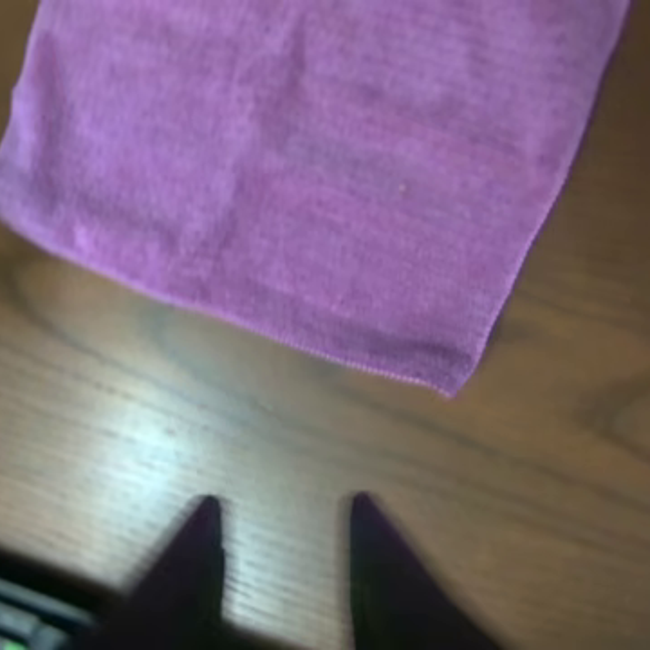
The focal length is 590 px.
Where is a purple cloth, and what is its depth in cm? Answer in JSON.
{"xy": [289, 159], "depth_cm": 29.9}
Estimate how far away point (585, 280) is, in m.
0.283
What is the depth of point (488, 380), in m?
0.294
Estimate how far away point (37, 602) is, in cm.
33.3
